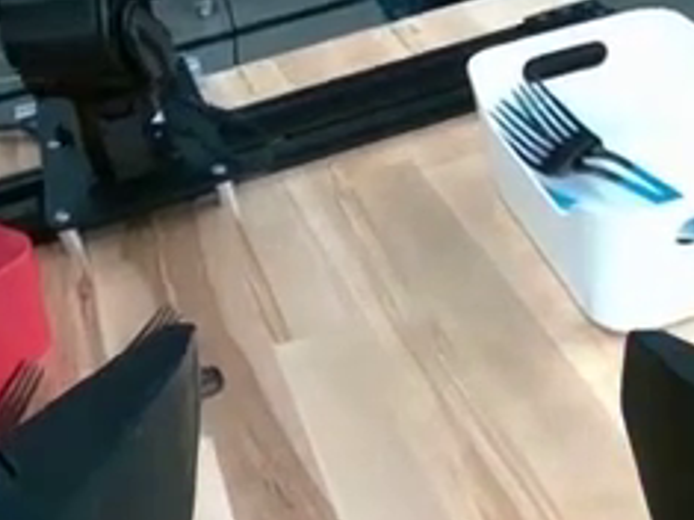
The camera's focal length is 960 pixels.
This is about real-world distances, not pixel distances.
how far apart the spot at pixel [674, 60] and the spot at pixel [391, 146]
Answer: ~202mm
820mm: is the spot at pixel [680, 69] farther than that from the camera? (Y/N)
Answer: N
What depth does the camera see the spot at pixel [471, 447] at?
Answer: ~449mm
